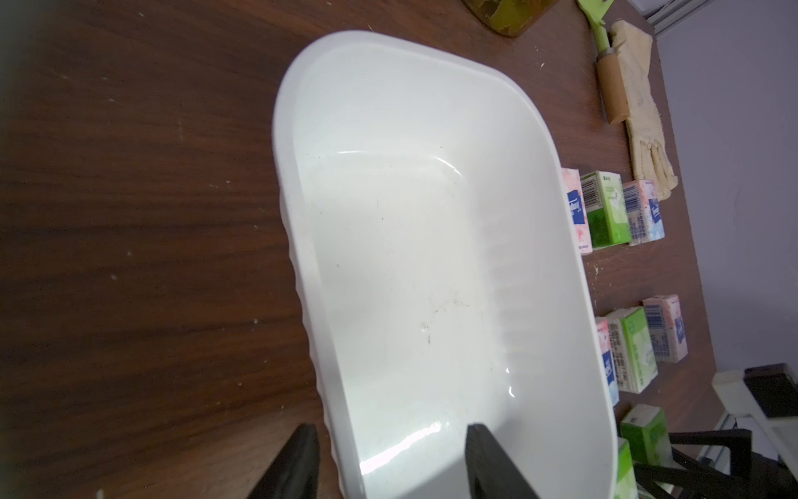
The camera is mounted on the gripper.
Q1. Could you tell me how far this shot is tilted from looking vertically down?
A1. 33 deg

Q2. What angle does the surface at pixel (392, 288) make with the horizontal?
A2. 0 deg

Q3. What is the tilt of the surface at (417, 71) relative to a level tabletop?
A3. 77 deg

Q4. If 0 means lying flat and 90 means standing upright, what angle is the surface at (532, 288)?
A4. 79 deg

